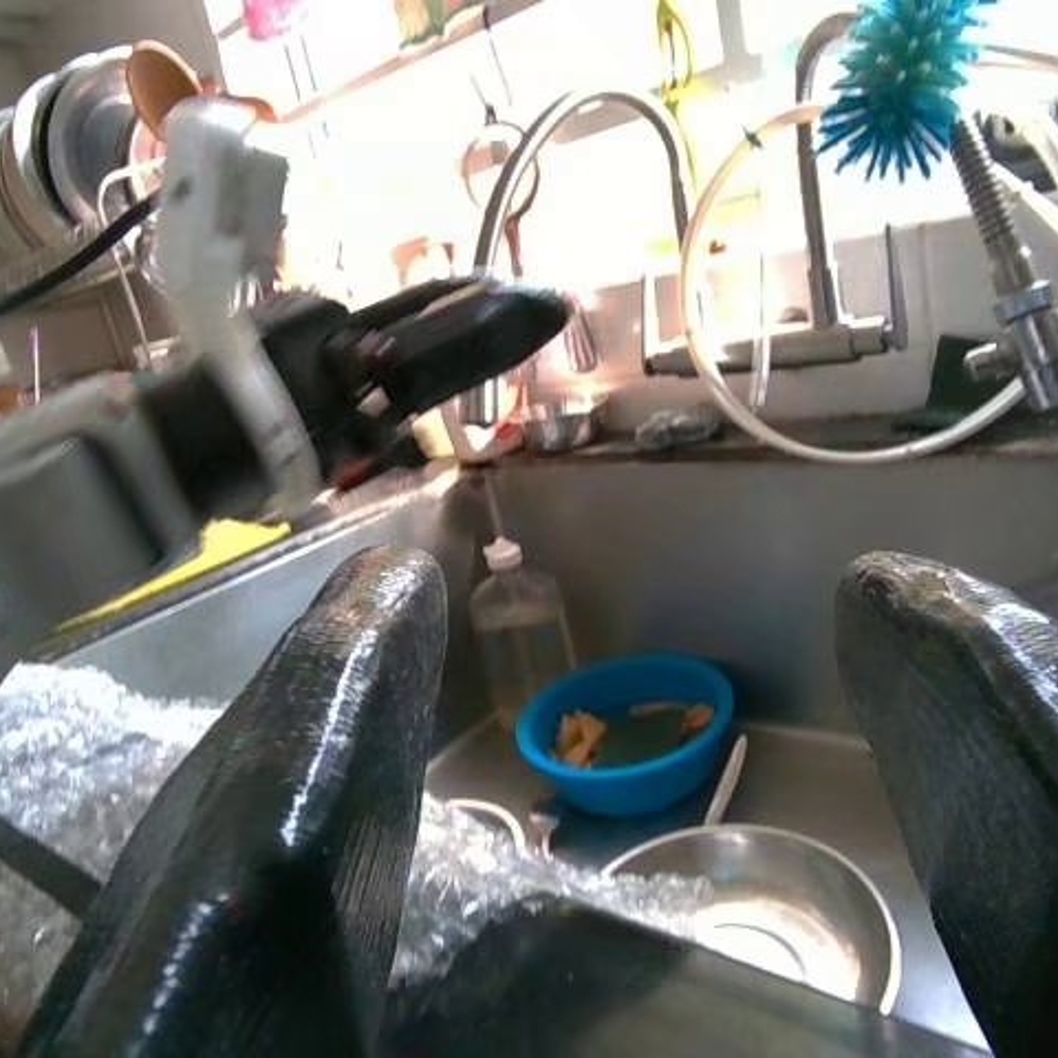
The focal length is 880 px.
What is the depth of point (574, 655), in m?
0.772
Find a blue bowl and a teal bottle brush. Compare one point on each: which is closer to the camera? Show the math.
Blue bowl: at (607, 688), depth ≈ 72.0 cm
Teal bottle brush: at (891, 120), depth ≈ 37.5 cm
Comparison: 37.5 < 72.0
Closer to the camera: teal bottle brush
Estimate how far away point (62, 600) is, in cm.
23.3
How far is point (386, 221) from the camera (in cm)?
88.1
